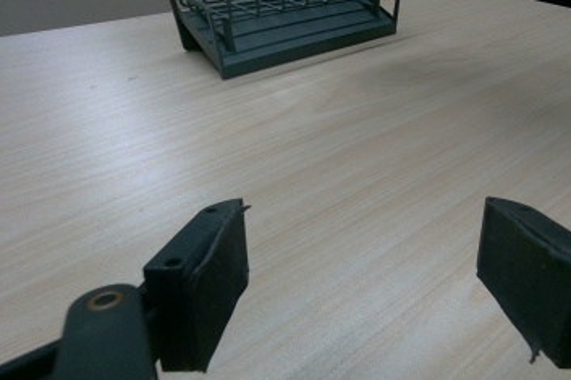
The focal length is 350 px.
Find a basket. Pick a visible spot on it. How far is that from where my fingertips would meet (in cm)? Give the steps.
Where the fingertips would meet: pixel (366, 217), depth ≈ 11.4 cm
Basket: pixel (285, 33), depth ≈ 35.9 cm
Ahead = object depth - fingertip depth = 35.9 - 11.4 = 24.5 cm
Right of the fingertips ≈ -6.2 cm
Down from the fingertips ≈ -17.3 cm
Straight-line distance = sqrt(ahead^2 + right^2 + down^2) = sqrt(24.5^2 + (-6.2)^2 + (-17.3)^2) = 30.6 cm
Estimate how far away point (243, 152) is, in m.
0.239
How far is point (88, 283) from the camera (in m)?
0.161
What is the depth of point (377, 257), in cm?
17.6
